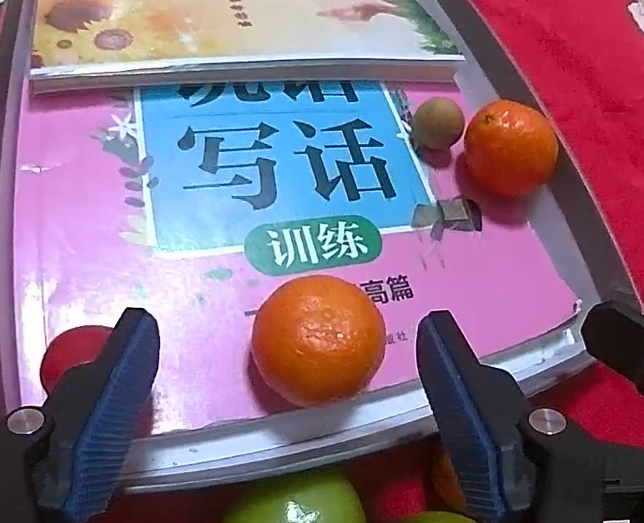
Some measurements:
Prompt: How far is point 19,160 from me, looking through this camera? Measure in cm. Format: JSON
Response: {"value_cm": 16.0}

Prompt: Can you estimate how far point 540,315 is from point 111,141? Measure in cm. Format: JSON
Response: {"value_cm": 18.4}

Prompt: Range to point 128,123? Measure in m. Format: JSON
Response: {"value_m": 0.181}

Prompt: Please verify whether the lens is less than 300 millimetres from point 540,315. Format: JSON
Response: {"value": true}

